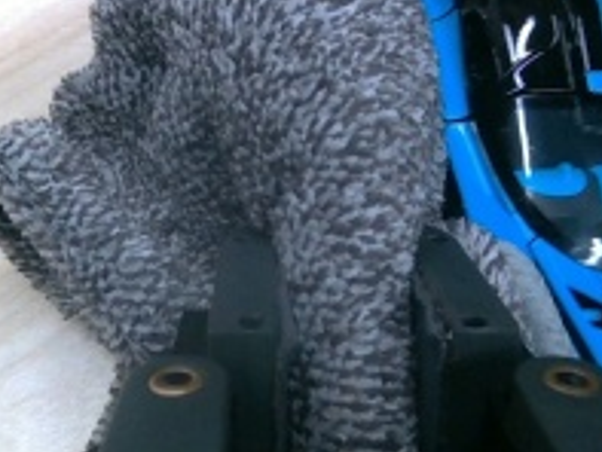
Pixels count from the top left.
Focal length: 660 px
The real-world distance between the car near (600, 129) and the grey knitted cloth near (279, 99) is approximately 7.2 cm.
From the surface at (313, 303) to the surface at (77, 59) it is 10.4 cm.
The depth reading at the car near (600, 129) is 12.5 cm.
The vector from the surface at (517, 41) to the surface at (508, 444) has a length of 8.5 cm.
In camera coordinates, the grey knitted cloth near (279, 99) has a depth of 8.2 cm.
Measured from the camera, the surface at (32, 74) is 14.9 cm away.
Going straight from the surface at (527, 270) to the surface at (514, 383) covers 3.9 cm.
